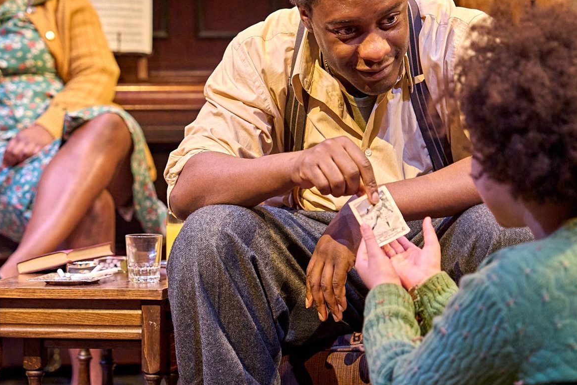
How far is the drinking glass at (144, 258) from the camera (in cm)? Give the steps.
Edges: (144, 233), (144, 282)
Actual size ≈ 11.8 cm
Apparent size = 282 - 233 = 49 px
Focal length ≈ 930 px
Depth = focal length × actual size / apparent size = 930 × 11.8 / 49 = 224.0 cm
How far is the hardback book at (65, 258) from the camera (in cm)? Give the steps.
Edges: (17, 268), (111, 246)
Actual size ≈ 24.6 cm
Apparent size = √((111 - 17)² + (268 - 246)²) = 97 px
Depth = focal length × actual size / apparent size = 930 × 24.6 / 97 = 235.9 cm
